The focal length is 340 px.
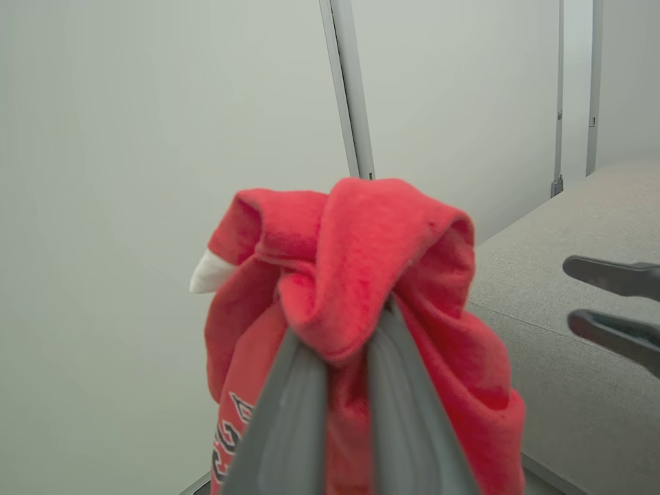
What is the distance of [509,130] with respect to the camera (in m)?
1.096

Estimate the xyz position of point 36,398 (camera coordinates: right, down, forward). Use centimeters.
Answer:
(-40.0, 20.6, 47.4)

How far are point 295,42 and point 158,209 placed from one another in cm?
37.3

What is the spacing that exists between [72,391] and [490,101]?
1203mm

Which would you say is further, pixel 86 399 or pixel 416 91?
pixel 416 91

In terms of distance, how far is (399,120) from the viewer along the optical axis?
2.579ft

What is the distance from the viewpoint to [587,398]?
0.381 m

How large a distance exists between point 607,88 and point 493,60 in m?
0.578

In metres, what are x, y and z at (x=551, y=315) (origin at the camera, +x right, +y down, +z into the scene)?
(0.300, 0.092, 0.436)

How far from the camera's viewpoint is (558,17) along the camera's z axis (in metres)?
1.168

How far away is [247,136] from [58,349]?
416mm

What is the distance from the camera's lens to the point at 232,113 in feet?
1.824

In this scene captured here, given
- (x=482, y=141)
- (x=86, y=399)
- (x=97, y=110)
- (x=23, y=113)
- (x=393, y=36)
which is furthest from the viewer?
(x=482, y=141)

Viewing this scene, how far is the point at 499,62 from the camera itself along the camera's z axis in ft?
3.240

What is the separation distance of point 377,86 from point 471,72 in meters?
0.387

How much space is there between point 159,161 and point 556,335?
0.603 metres

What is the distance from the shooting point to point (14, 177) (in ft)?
1.371

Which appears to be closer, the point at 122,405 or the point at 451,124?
the point at 122,405

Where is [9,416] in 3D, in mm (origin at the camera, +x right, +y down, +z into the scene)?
(-427, 226, 459)

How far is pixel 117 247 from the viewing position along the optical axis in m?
0.499

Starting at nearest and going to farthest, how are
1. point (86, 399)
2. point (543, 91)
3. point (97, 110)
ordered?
point (97, 110) → point (86, 399) → point (543, 91)

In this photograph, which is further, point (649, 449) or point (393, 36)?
point (393, 36)

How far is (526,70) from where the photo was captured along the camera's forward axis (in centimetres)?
109.7
